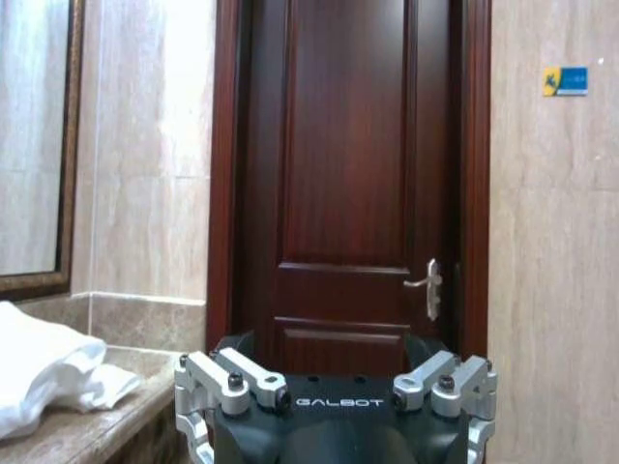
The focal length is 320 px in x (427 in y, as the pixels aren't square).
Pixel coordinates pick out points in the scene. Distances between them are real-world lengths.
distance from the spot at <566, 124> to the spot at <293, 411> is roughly 1.059 metres
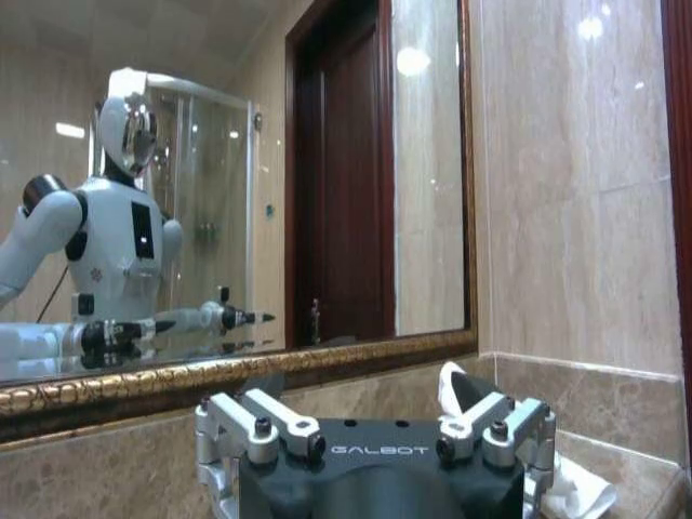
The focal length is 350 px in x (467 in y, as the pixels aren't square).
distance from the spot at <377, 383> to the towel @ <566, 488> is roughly 0.300 metres
